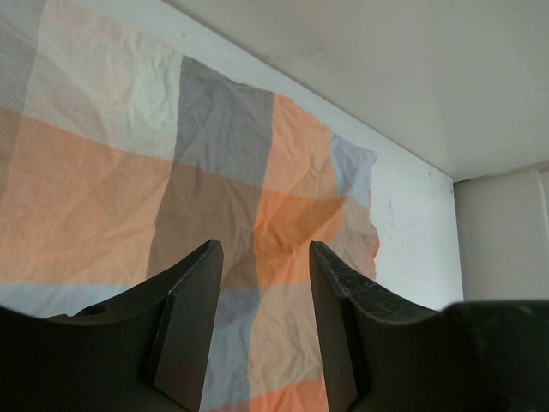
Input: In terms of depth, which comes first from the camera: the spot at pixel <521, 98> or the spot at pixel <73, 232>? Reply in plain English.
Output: The spot at pixel <73, 232> is in front.
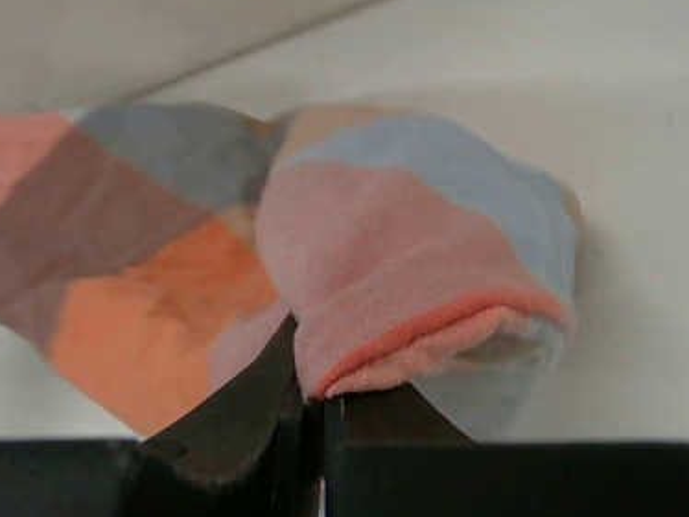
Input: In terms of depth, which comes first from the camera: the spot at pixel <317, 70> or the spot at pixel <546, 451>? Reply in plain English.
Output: The spot at pixel <546, 451> is in front.
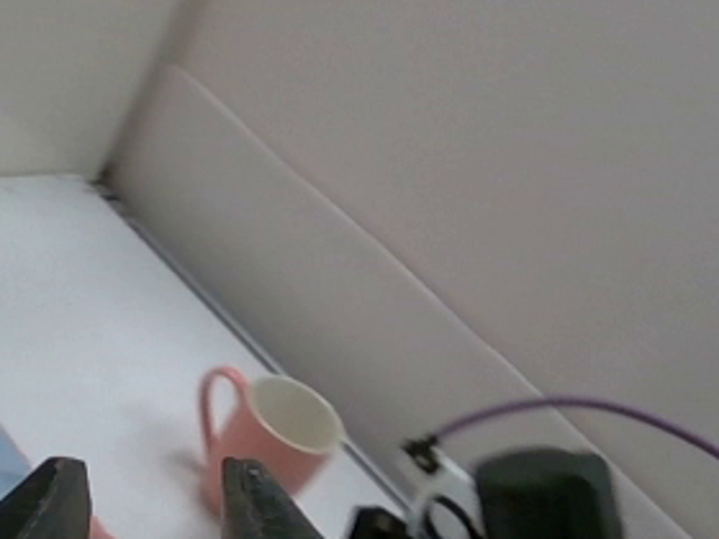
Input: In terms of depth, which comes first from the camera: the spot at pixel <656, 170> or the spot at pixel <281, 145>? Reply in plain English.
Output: The spot at pixel <656, 170> is in front.
